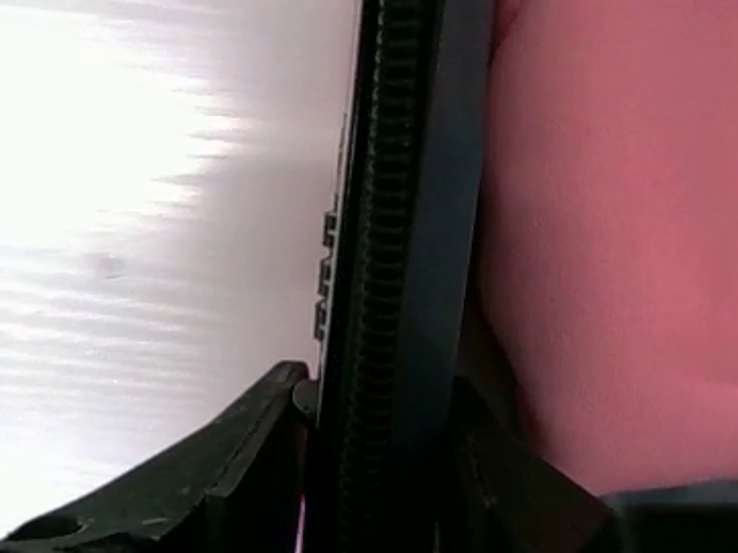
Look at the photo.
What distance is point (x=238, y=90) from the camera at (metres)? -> 0.189m
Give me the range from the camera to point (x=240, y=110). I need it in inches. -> 7.5in
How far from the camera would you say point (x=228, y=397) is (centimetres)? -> 20.3cm
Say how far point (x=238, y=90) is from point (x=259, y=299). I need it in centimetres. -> 5.0cm
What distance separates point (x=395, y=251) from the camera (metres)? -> 0.103m
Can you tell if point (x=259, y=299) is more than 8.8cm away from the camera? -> Yes
